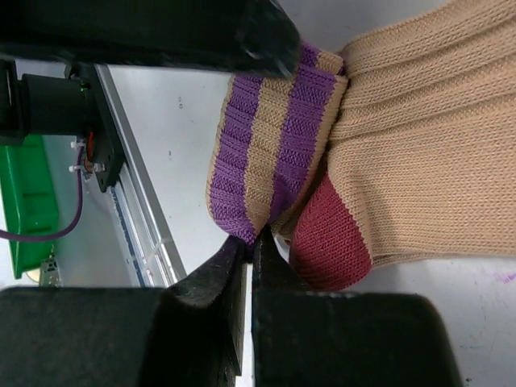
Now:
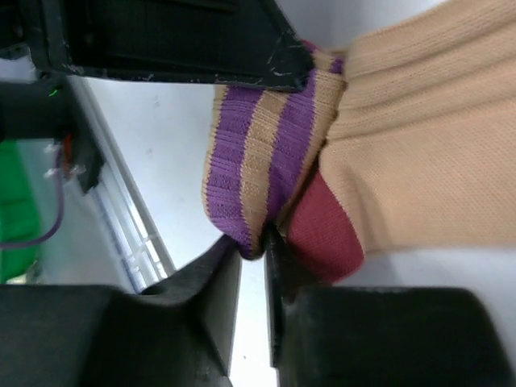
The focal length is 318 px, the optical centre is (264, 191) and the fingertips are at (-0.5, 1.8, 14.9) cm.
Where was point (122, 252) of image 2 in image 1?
[134, 254]
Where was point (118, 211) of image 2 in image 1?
[134, 212]
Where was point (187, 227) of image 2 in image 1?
[201, 234]
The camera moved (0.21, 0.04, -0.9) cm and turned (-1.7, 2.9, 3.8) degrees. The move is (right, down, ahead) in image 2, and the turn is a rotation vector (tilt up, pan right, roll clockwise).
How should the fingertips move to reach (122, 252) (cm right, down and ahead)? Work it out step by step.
In image 1: (134, 254)
Lens distortion: small
With the camera's turn undone = (134, 254) rotated by (1.7, -2.9, -3.8) degrees = (120, 255)
Disparity in y = 255 - 252 = 3 px, too small to triangulate
Estimated depth ≈ 32.5 cm
Right of the camera ≈ -14.7 cm
Down from the camera ≈ 6.3 cm
Offset = (right, down, depth) - fingertips = (-14.7, 6.3, 32.5) - (-0.5, 1.8, 14.9) = (-14.2, 4.5, 17.6) cm
Between the fingers? no
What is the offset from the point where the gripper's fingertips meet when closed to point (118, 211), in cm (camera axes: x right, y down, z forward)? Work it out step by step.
In image 1: (134, 212)
Lens distortion: small
With the camera's turn undone = (134, 212) rotated by (1.7, -2.9, -3.8) degrees = (117, 212)
Disparity in x = 117 - 118 = -1 px, too small to triangulate
Estimated depth ≈ 31.4 cm
Right of the camera = (x - centre x) * depth / focal length = (118 - 264) * 31.4 / 318 = -14.4 cm
Down from the camera = (y - centre y) * depth / focal length = (211 - 191) * 31.4 / 318 = 2.0 cm
Offset = (right, down, depth) - fingertips = (-14.4, 2.0, 31.4) - (-0.5, 1.8, 14.9) = (-13.9, 0.2, 16.5) cm
Between the fingers? no
